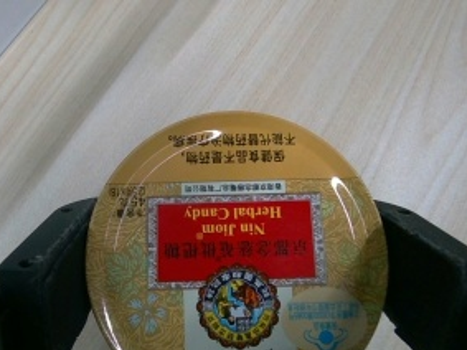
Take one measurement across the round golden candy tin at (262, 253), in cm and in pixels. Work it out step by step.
Actual span ~ 6.4 cm
Endpoints: (88, 253), (385, 253)
Span in the image = 385 - 88 = 297 px
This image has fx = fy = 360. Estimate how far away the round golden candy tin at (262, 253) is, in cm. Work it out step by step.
Depth = focal length * actual span / span in the image = 360 * 6.4 / 297 = 7.8 cm
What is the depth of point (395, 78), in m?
0.150
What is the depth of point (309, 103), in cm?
14.7
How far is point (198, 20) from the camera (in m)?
0.153
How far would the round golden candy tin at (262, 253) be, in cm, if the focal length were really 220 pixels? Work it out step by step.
Depth = focal length * actual span / span in the image = 220 * 6.4 / 297 = 4.7 cm
